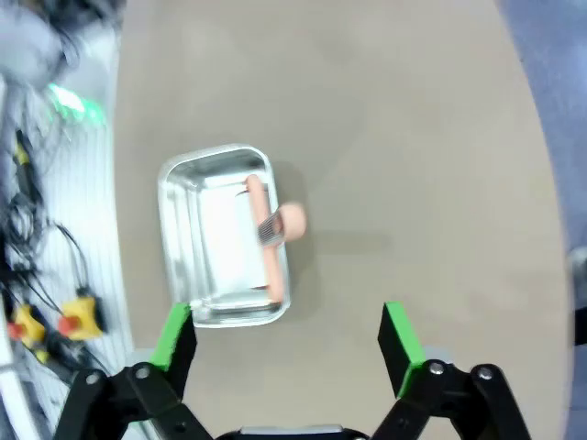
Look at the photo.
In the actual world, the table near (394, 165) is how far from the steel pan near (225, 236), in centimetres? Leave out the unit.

21.7

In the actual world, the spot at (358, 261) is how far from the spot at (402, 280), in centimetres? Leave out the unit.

5.5

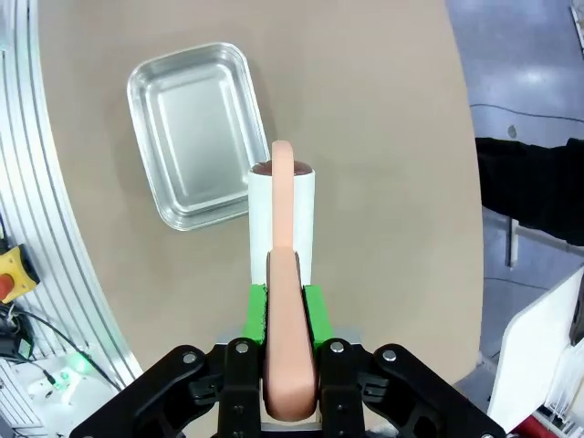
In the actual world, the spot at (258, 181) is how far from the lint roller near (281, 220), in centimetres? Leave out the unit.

3.2

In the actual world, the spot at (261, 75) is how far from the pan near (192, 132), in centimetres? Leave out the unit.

10.9

